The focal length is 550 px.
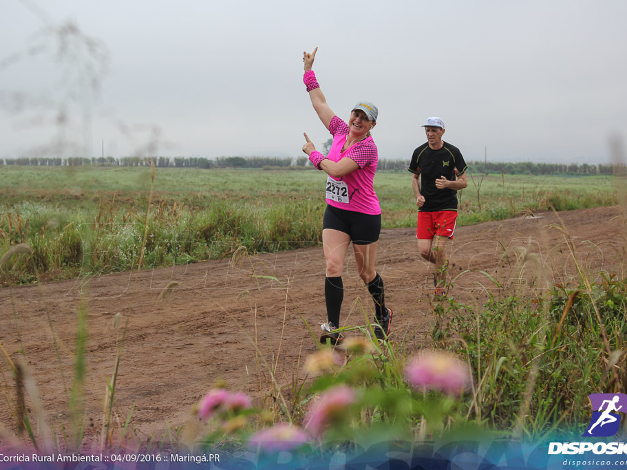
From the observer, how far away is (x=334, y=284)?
4.67 meters

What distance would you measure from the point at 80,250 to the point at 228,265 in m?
2.38

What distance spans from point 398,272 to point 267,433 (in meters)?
7.12

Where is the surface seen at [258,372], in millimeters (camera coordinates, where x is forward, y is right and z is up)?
(2984, -297, -744)

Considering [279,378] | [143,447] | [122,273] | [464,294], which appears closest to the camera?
[143,447]

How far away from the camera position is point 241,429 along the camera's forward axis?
2137mm

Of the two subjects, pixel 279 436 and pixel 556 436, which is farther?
pixel 556 436

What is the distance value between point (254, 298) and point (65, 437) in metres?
4.10

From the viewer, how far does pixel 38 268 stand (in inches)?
319

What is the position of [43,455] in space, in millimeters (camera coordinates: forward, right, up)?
(2118, -1026, -839)

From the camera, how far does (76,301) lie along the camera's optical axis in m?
6.54

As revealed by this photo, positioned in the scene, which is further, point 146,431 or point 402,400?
point 146,431

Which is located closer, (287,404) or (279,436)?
(279,436)

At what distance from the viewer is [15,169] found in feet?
164

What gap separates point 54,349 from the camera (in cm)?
473

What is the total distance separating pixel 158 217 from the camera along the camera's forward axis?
1022 centimetres

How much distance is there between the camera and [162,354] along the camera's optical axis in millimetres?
4685

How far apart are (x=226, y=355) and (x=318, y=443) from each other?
2.50m

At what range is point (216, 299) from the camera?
661 cm

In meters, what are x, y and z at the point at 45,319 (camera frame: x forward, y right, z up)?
(5.75, -2.76, -0.87)

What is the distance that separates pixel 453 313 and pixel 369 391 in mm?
2496

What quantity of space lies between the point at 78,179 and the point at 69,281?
6.31 m

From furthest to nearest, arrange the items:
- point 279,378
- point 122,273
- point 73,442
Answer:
point 122,273, point 279,378, point 73,442
